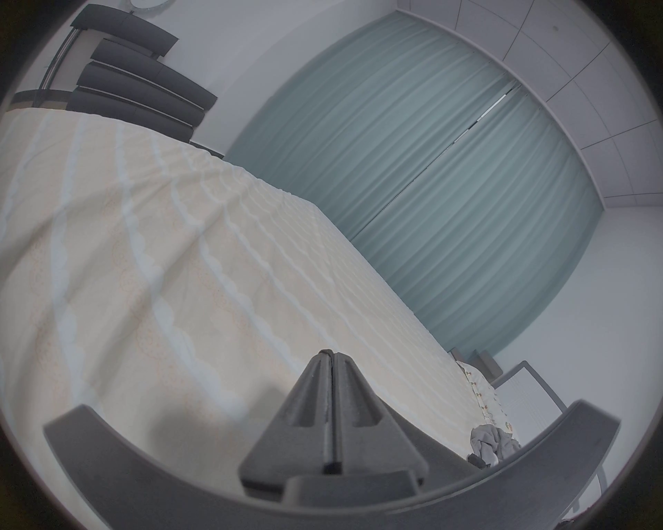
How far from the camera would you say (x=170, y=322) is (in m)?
0.10

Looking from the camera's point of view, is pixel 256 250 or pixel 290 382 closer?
pixel 290 382

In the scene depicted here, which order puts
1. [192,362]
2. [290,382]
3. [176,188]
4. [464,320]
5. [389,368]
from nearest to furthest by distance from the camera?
[192,362]
[290,382]
[176,188]
[389,368]
[464,320]

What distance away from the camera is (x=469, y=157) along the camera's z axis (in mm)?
1052

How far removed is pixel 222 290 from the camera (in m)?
0.17

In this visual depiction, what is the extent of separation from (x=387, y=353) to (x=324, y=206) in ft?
4.17

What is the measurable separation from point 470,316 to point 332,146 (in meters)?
1.84

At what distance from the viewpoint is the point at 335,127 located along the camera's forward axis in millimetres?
1297

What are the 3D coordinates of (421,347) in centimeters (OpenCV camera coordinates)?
(34.9, 31.4, 60.5)

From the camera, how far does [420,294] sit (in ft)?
4.32

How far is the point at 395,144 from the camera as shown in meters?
1.21

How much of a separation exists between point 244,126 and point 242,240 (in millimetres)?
2036

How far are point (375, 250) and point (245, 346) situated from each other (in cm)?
130.1

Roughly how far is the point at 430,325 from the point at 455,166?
1.29m

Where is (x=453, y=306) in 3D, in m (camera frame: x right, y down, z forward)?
(0.999, 0.335, 1.265)

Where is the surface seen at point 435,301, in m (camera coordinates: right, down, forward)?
(0.836, 0.288, 1.296)

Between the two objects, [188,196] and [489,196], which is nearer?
[188,196]

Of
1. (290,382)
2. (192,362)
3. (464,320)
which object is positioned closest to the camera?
(192,362)

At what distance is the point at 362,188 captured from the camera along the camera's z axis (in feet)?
4.35

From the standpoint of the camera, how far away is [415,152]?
1172 millimetres

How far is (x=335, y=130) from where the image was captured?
1305mm

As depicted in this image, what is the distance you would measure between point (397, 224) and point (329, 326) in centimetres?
121.3

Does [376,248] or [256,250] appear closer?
[256,250]
